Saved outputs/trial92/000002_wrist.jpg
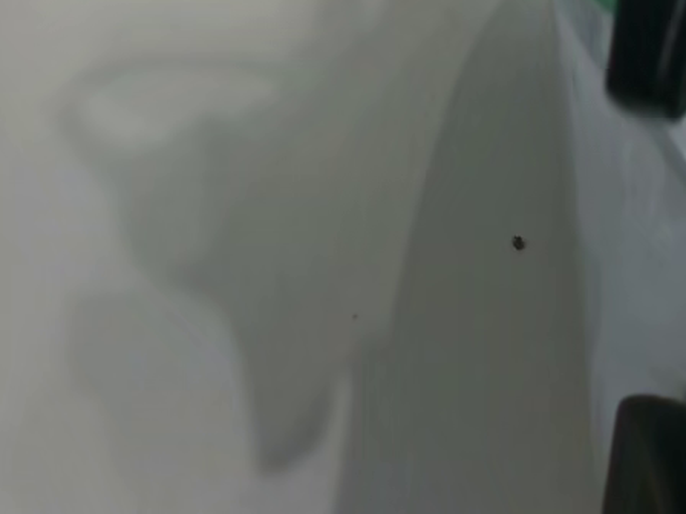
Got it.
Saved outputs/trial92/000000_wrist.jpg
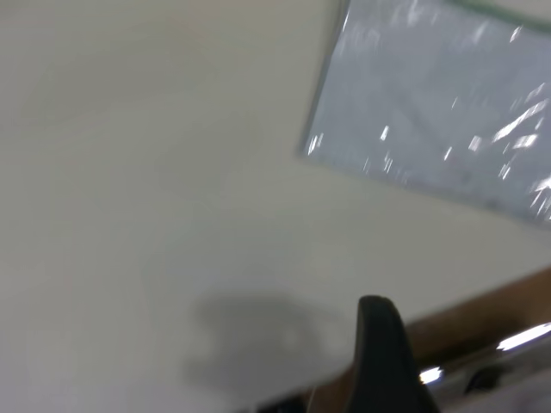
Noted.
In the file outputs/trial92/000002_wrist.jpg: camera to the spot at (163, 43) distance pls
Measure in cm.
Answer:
32.1
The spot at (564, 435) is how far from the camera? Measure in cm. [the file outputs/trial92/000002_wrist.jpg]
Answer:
28.6
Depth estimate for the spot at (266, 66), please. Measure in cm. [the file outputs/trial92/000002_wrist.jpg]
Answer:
32.3
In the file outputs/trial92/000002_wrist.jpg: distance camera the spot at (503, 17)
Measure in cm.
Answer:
34.8
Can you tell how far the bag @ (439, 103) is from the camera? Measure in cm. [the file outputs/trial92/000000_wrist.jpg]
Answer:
59.8
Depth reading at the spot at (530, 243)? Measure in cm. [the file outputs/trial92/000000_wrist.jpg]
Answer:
58.1
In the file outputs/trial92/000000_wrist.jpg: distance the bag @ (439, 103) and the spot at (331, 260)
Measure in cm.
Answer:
21.6
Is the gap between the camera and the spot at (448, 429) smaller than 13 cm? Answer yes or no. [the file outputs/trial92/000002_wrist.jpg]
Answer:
no
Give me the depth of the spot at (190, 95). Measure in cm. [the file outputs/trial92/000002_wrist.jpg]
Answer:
31.5
